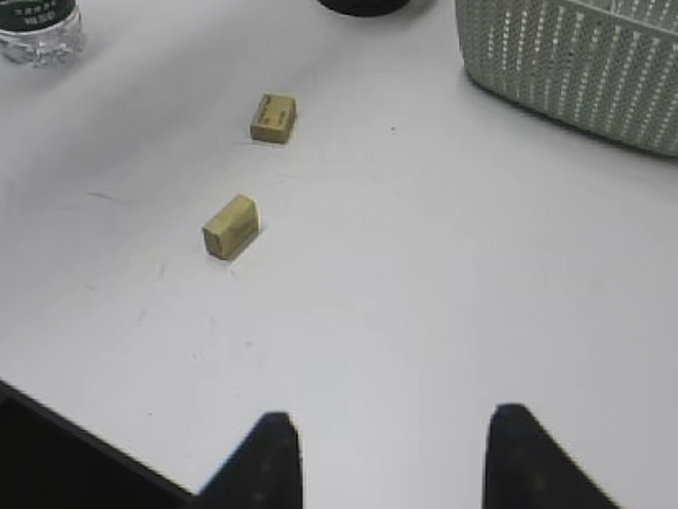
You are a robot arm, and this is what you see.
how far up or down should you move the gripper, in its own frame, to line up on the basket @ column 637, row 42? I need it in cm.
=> 1.9 up
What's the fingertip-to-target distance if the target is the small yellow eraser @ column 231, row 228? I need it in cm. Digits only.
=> 33.3
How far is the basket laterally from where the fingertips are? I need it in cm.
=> 14.0 right
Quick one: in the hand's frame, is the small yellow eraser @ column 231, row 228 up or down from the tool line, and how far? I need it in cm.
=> 6.9 down
